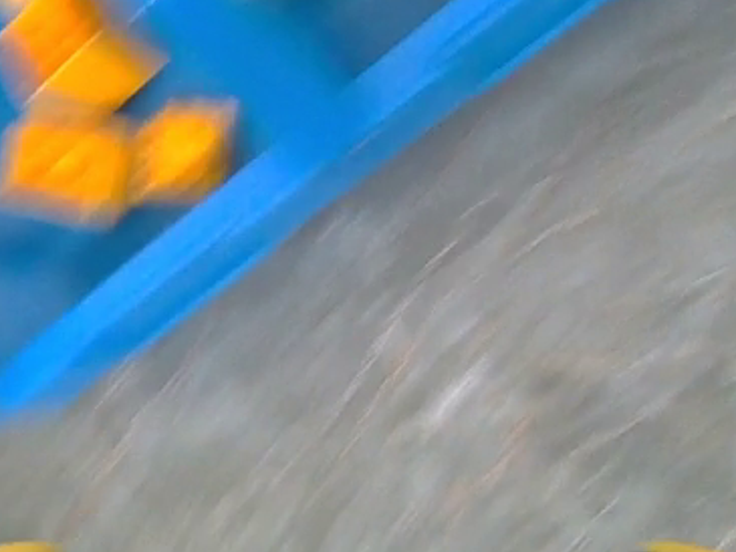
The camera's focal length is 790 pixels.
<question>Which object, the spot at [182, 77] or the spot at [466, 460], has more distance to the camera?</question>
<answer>the spot at [182, 77]</answer>
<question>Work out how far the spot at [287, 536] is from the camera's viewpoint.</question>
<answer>roughly 28.6 cm</answer>
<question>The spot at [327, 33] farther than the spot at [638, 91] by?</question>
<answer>roughly 3.8 cm</answer>
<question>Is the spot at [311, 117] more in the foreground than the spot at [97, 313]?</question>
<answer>yes</answer>
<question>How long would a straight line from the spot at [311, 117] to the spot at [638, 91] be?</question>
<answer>roughly 10.7 cm</answer>
